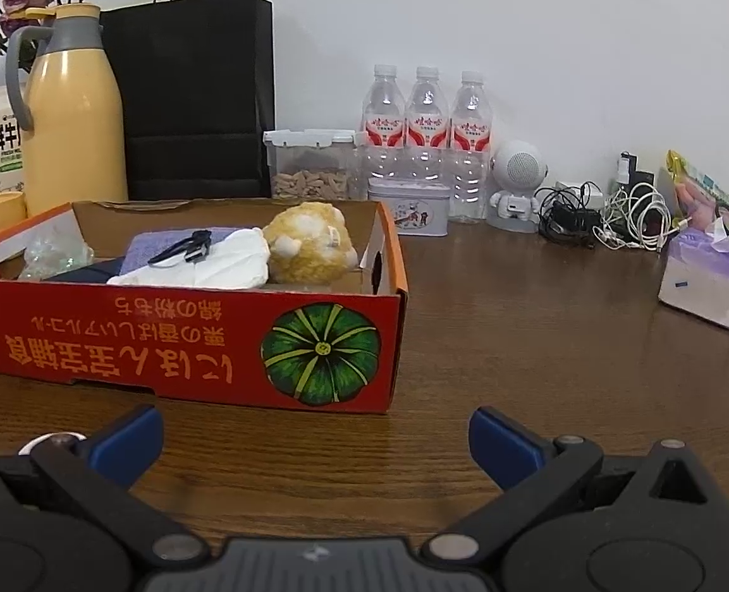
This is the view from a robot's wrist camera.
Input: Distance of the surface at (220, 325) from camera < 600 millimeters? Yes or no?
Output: Yes
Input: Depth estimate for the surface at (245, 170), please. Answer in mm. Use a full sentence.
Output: The camera is separated from the surface at (245, 170) by 586 millimeters.
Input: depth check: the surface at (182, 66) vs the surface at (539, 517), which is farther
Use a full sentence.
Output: Ranking the surface at (182, 66) and the surface at (539, 517) by depth, the farther comes out as the surface at (182, 66).
